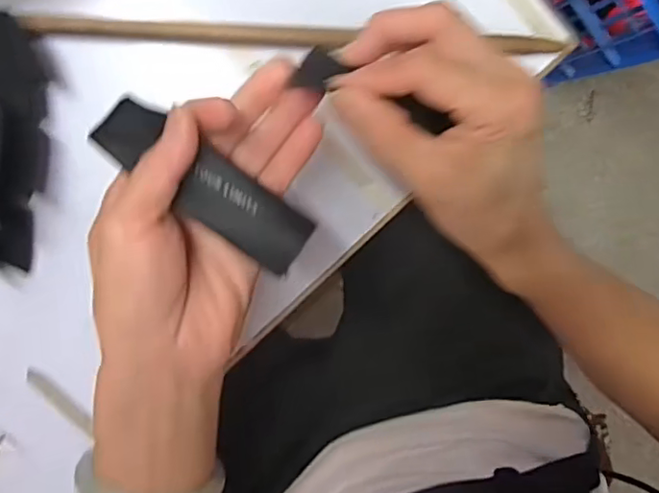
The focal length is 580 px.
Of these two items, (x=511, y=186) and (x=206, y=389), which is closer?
(x=511, y=186)

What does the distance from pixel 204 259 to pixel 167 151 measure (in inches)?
2.05

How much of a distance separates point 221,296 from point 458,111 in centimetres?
13.0

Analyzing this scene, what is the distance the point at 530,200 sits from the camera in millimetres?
244

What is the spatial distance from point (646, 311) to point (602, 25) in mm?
672

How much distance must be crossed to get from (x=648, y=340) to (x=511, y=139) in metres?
0.147

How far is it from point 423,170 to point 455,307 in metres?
0.188

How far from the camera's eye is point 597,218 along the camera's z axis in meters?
1.133

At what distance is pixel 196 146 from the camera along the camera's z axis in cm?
25.4

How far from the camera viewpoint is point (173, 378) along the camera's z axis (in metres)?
0.257

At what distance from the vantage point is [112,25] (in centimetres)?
33.5

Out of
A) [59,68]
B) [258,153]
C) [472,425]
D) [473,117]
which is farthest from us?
[472,425]

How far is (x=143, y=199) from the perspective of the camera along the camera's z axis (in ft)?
0.794

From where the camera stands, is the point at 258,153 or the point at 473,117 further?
the point at 258,153

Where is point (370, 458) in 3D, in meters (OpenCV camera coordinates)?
(0.028, 0.141, 0.403)

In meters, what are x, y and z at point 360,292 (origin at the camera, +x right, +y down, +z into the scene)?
(0.023, 0.032, 0.421)

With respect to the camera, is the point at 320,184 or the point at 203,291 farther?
the point at 320,184

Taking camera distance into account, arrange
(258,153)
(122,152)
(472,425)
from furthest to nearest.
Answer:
1. (472,425)
2. (258,153)
3. (122,152)

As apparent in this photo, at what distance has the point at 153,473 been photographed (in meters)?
0.268

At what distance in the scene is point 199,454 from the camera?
28.2cm

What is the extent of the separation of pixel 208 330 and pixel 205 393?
3.4 cm

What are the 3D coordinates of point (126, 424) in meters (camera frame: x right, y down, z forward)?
(-0.087, 0.075, 0.261)

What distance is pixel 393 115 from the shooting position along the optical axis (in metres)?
0.242
